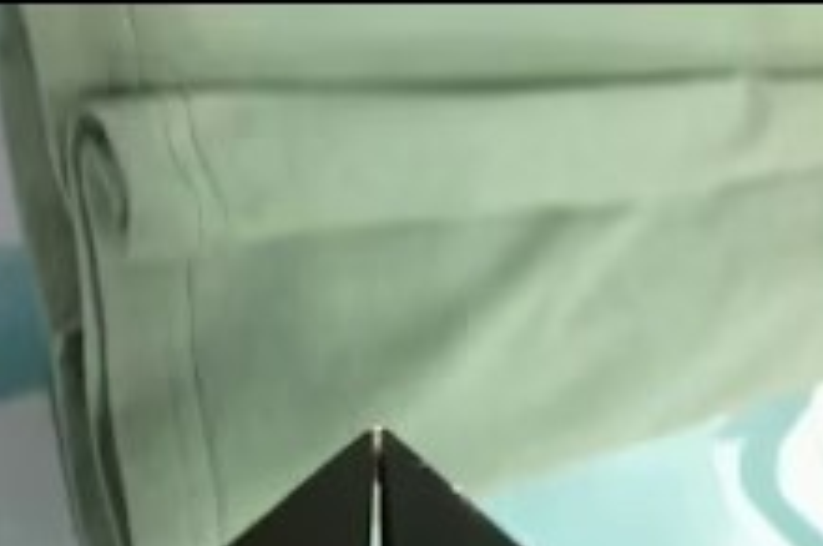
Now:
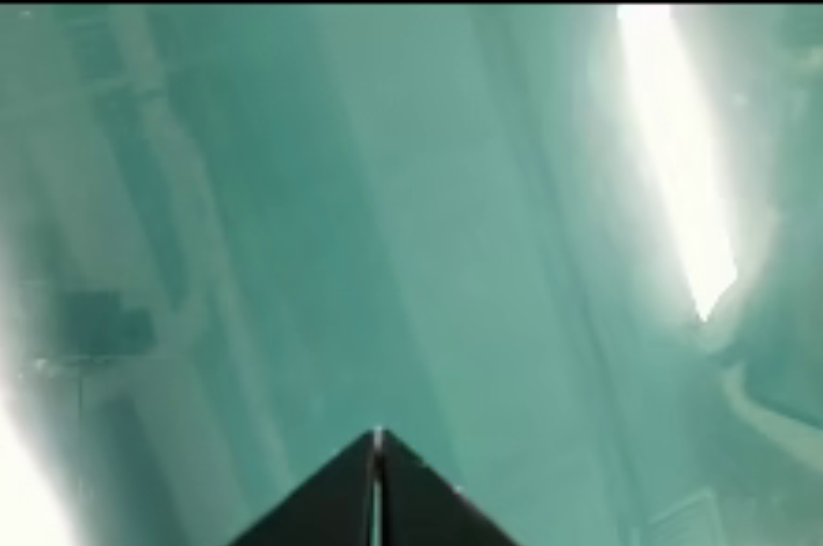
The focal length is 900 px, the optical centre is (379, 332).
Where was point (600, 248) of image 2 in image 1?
out of view
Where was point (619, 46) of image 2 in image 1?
out of view
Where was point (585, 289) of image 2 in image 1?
out of view
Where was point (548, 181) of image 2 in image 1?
out of view
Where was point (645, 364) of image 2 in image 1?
out of view
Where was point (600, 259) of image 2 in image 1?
out of view
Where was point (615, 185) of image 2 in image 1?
out of view
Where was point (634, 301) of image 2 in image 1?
out of view
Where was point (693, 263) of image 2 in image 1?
out of view
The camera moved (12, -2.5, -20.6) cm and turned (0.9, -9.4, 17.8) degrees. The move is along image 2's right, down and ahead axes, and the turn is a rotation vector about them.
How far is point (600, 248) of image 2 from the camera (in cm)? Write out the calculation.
Match in image 1: out of view, so can't triangulate
Depth ~ 52.1 cm
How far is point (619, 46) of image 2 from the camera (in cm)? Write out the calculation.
Match in image 1: out of view, so can't triangulate
Depth ~ 52.1 cm
